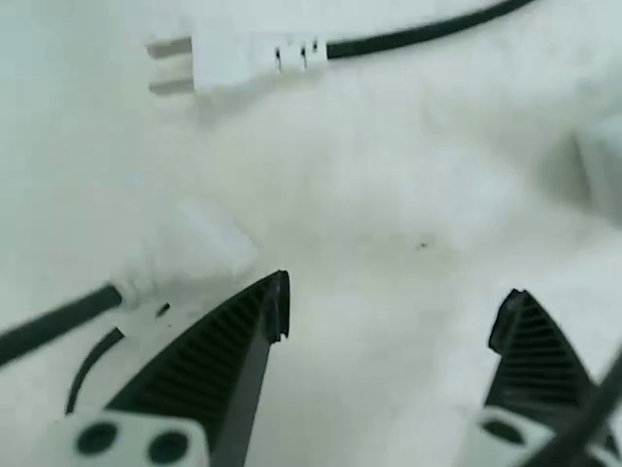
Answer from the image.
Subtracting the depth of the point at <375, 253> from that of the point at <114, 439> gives -78 millimeters.
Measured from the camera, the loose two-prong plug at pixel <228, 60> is 150 millimeters away.
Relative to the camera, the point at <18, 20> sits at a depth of 154 millimeters.
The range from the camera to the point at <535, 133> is 140 millimeters.
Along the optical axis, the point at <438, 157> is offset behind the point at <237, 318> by 35 millimeters.
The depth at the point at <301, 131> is 149 millimeters.
